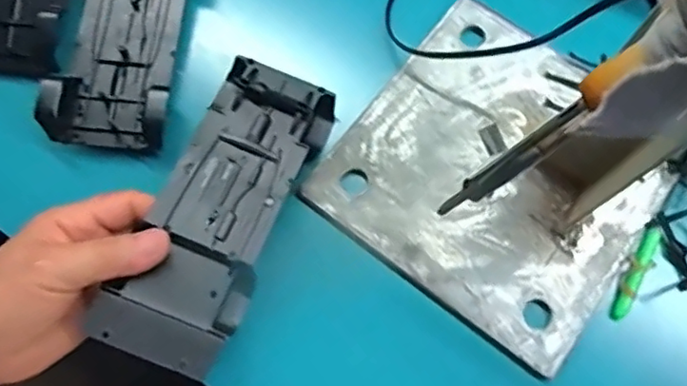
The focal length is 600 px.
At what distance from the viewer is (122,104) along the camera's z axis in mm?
411

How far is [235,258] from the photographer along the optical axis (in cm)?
35.5

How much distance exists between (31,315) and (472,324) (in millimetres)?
245

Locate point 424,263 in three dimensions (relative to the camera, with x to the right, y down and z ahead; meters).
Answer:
(0.052, 0.045, 0.378)

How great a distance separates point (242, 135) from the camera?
0.38m

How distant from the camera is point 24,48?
42.3 cm

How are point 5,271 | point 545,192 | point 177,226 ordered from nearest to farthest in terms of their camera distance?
point 5,271, point 177,226, point 545,192

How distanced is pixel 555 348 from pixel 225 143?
0.785ft

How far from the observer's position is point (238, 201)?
367 millimetres

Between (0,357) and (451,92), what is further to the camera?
(451,92)

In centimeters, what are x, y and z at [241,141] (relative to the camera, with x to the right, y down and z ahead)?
(-6.4, -3.3, 38.1)

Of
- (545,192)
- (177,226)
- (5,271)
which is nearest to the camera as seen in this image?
(5,271)

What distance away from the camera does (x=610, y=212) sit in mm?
381

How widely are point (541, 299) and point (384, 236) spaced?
0.11m

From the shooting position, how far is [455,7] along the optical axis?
43.6 centimetres

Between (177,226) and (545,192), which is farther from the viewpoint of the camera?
(545,192)

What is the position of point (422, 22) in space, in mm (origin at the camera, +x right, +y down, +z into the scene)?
(59, -126, 432)

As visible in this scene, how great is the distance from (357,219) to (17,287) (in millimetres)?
190

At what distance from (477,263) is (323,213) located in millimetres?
104

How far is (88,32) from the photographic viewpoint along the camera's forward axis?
0.42 m

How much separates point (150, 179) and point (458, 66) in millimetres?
228

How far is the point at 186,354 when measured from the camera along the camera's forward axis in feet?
1.11

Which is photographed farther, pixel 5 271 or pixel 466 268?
pixel 466 268
